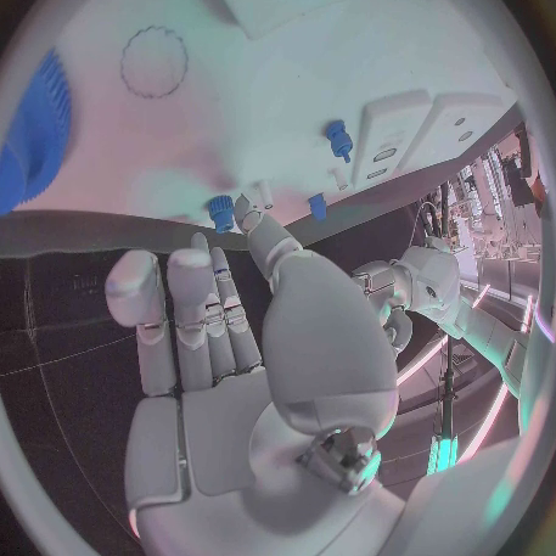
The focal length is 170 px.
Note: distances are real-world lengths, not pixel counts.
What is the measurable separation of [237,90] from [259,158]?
0.164 ft

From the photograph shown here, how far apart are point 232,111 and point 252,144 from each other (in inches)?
1.03

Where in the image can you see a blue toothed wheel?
(32, 134)

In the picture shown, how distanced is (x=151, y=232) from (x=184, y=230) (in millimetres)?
36

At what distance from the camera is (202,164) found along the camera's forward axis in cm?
8.5

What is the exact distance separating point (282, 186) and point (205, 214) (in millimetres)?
79

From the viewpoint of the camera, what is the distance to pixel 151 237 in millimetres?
137

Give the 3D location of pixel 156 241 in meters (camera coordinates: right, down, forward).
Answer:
(-0.134, -0.032, 0.148)

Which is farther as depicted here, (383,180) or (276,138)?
(383,180)

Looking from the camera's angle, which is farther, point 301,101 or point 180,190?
point 180,190

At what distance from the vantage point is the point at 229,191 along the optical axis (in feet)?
0.409

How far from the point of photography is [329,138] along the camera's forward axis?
0.092m

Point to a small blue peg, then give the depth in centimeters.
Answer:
(220,209), 12.1 centimeters

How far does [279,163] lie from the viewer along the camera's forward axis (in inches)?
4.44

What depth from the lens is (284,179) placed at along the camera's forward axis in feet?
0.452

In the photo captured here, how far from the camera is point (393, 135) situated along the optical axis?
92mm

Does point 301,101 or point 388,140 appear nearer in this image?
point 301,101

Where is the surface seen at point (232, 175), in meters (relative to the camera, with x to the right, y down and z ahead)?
(-0.032, -0.060, 0.107)

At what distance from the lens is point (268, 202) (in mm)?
130
